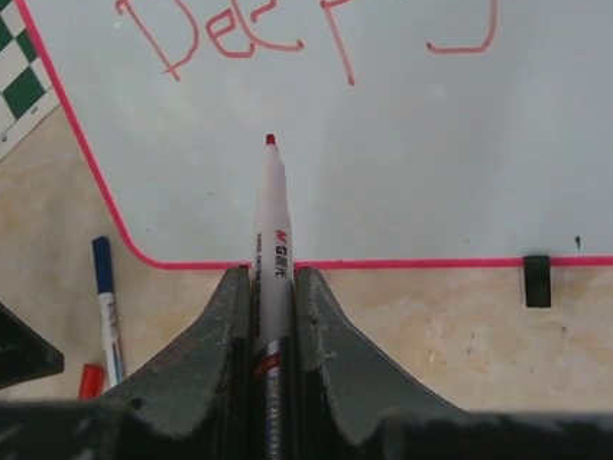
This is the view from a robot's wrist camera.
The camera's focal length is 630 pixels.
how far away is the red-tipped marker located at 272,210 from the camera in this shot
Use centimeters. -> About 15.3cm.
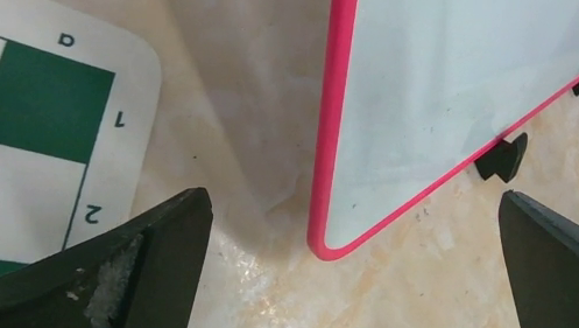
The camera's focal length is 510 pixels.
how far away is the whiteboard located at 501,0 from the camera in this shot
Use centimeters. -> About 19.2cm.
